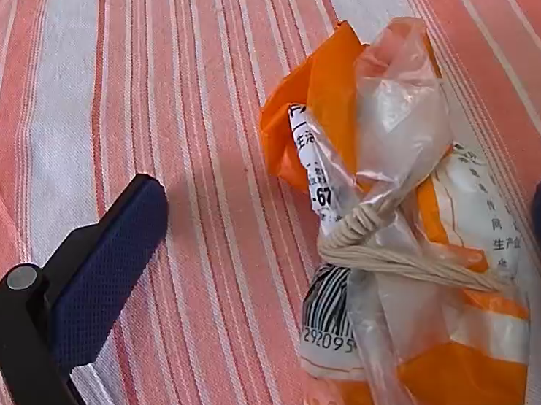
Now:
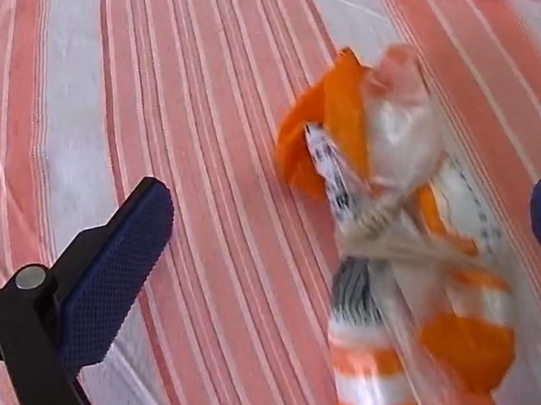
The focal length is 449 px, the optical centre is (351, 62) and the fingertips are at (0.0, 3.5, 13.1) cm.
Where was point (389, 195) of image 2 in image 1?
[380, 192]
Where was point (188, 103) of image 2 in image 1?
[178, 88]
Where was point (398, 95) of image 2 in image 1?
[398, 74]
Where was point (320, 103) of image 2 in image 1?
[305, 83]
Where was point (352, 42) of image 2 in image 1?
[356, 19]
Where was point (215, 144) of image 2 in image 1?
[201, 132]
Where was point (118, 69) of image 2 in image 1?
[111, 53]
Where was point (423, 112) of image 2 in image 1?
[427, 95]
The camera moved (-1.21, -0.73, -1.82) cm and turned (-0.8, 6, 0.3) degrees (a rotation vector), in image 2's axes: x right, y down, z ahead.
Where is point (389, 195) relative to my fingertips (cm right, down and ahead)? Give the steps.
Same point in image 1: (380, 192)
Lens distortion: small
Without the rotation = (380, 192) rotated by (0.8, -6, -0.3) degrees = (334, 185)
Parallax in x = 334 − 389 = -55 px
Pixels from centre = 334 − 351 = -17 px
Depth = (focal length × move right − pixels from centre × move ahead) ÷ parallax = (449 × (-1.21) − (-17) × (-1.82)) ÷ (-55) = (-543.29 − 30.94) ÷ (-55) = -574.23 ÷ (-55) = 10.4 cm
Right of the camera = (x − centre x) × depth ÷ focal length = (389 − 351) × 10.4 ÷ 449 = 0.9 cm
Down from the camera = (y − centre y) × depth ÷ focal length = (195 − 62) × 10.4 ÷ 449 = 3.1 cm
From the fingertips = (right, down, depth) − fingertips = (0.9, 3.1, 10.4) − (0.0, 3.5, 13.1) = (0.9, -0.4, -2.7) cm
Between the fingers? yes
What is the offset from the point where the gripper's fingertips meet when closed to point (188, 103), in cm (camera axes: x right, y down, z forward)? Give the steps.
Same point in image 1: (178, 88)
Lens distortion: small
Without the rotation = (178, 88) rotated by (0.8, -6, -0.3) degrees = (122, 84)
Parallax in x = 122 − 188 = -66 px
Pixels from centre = 122 − 351 = -229 px
Depth = (focal length × move right − pixels from centre × move ahead) ÷ parallax = (449 × (-1.21) − (-229) × (-1.82)) ÷ (-66) = (-543.29 − 416.78) ÷ (-66) = -960.07 ÷ (-66) = 14.5 cm
Right of the camera ≈ -5.5 cm
Down from the camera ≈ 1.4 cm
From the fingertips = (right, down, depth) − fingertips = (-5.5, 1.4, 14.5) − (0.0, 3.5, 13.1) = (-5.5, -2.1, 1.4) cm
Between the fingers? no
